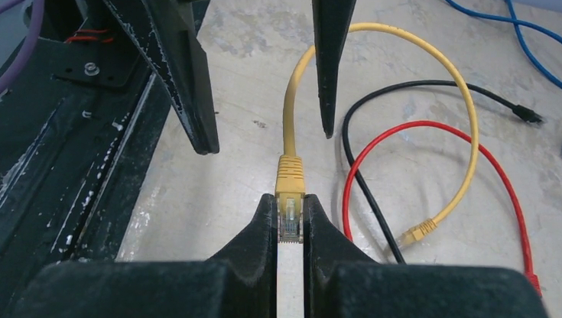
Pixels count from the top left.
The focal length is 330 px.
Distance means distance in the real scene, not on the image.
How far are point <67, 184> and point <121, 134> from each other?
~2.5 inches
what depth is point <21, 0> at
~14.8 inches
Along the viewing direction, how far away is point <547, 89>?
~17.1 inches
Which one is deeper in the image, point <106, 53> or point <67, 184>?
Point <106, 53>
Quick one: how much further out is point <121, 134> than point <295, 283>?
~2.0 inches
